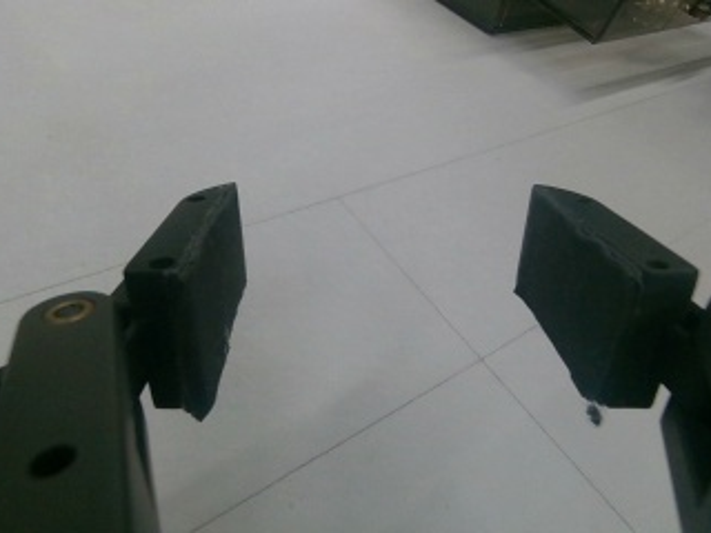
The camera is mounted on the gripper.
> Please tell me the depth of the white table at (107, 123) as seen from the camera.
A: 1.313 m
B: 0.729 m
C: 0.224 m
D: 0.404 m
C
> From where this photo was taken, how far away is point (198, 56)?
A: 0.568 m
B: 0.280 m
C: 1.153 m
B
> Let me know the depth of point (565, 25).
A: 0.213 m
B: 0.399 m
B
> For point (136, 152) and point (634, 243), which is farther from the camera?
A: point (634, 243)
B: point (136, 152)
B
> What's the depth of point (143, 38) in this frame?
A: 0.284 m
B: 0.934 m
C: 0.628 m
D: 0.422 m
A
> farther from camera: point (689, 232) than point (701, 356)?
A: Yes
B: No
A
